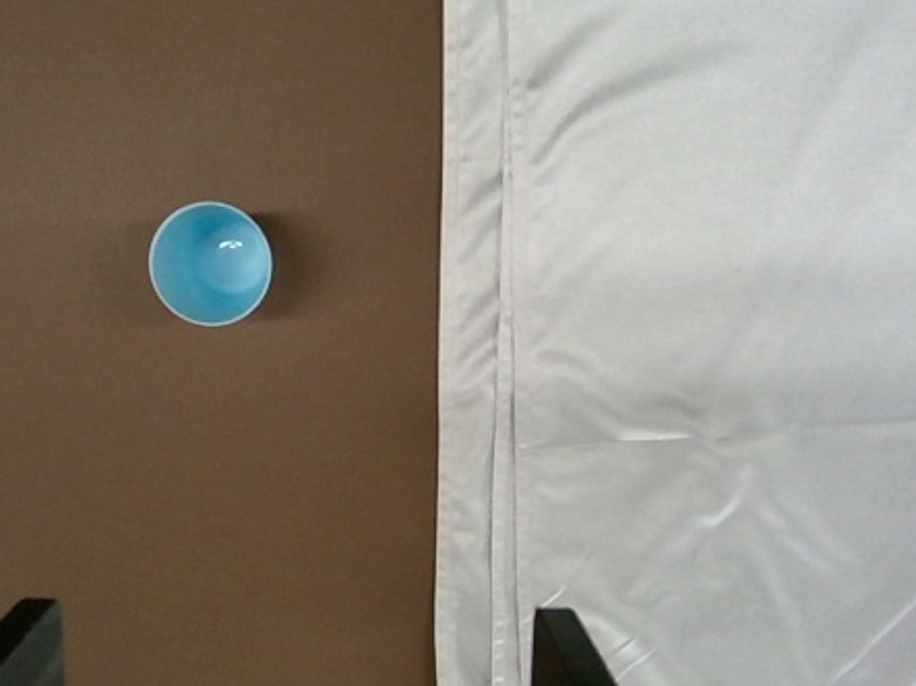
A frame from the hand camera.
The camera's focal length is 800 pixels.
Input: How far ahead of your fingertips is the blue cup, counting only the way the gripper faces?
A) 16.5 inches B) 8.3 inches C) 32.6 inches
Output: A
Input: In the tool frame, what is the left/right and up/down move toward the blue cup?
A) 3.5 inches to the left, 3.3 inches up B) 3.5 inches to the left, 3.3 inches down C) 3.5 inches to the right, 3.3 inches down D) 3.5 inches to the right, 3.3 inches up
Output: A
